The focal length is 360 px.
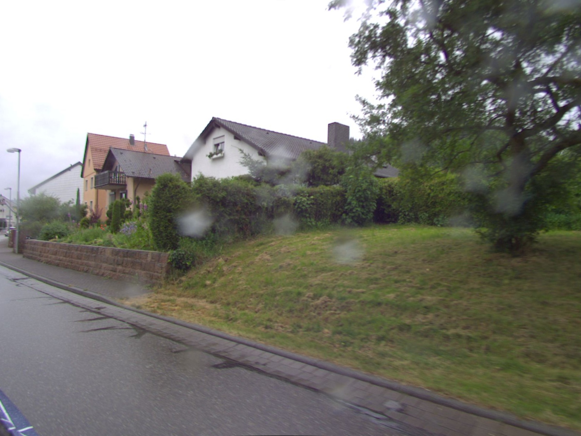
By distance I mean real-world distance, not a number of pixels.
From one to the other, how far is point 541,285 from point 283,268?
4690 millimetres

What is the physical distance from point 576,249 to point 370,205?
792 centimetres

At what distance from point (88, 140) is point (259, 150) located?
35450mm

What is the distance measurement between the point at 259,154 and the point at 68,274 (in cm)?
1038

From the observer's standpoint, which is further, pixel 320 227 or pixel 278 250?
pixel 320 227

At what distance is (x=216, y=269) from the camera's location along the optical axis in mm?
8740

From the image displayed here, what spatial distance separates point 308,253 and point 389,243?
1888 millimetres

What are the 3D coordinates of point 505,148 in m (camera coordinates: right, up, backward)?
(4.51, 1.42, -7.69)

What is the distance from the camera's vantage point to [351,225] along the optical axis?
13.8 metres

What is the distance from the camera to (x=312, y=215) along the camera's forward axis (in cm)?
1277

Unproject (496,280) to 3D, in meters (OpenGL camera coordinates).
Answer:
(3.11, -0.92, -5.54)

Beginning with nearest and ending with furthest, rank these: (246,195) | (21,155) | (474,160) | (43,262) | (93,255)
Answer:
(474,160), (246,195), (93,255), (43,262), (21,155)

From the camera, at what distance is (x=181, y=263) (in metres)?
8.91

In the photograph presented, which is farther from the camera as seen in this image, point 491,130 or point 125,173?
point 125,173

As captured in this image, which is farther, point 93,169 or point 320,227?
point 93,169

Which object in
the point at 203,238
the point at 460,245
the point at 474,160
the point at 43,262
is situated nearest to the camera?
the point at 460,245

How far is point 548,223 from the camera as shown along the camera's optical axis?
5.98 m

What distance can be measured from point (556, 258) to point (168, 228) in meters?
8.22

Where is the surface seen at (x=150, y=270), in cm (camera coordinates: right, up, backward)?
(-356, -130, -915)

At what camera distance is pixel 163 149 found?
4989cm

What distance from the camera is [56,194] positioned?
54.5m

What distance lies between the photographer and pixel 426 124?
5758mm

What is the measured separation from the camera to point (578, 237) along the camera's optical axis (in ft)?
24.5
